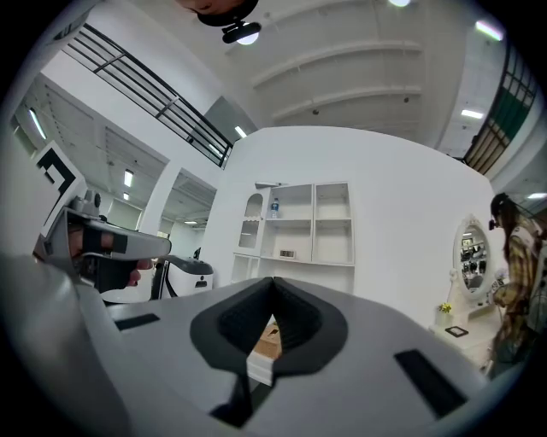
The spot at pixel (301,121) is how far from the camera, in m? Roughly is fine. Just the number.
3.65
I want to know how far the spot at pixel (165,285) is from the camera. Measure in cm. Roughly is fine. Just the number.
102
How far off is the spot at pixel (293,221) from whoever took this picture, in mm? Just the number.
1033
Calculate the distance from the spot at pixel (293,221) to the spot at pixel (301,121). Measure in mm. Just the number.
4179
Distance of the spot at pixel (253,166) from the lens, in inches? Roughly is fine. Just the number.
76
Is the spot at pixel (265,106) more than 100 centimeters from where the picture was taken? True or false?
True
